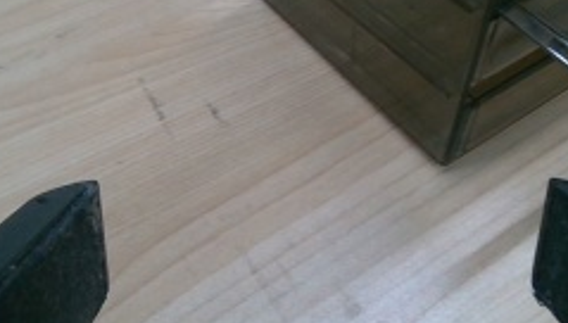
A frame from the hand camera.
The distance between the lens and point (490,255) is 175mm.
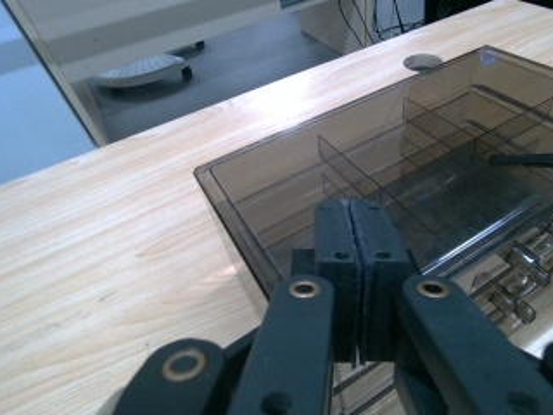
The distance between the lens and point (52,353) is 263mm.
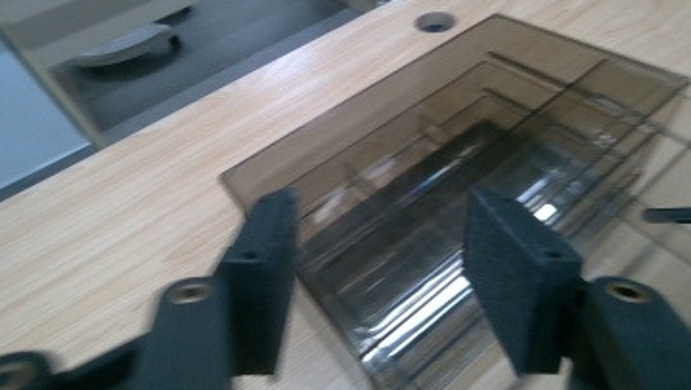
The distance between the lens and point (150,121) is 1408mm.
